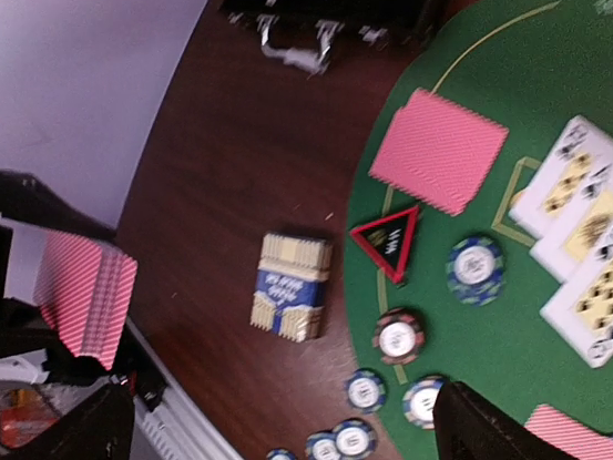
1. Is the red-backed card @ [439, 150]'s pixel x-coordinate greater than half the image width?
Yes.
2. To get the red-backed card @ [439, 150] out of the picture by the shortest sideways route, do I slide it right or left?
Right.
3. If the image is covered over from the bottom upward, is the triangle hidden before the red-backed card @ [439, 150]?
Yes.
4. Which edge of the image, left or right, is the triangle closer to than the gripper is?
Right.
5. If the image is revealed gradually from the bottom up, which of the triangle or the red-backed card @ [439, 150] appears last?
The red-backed card.
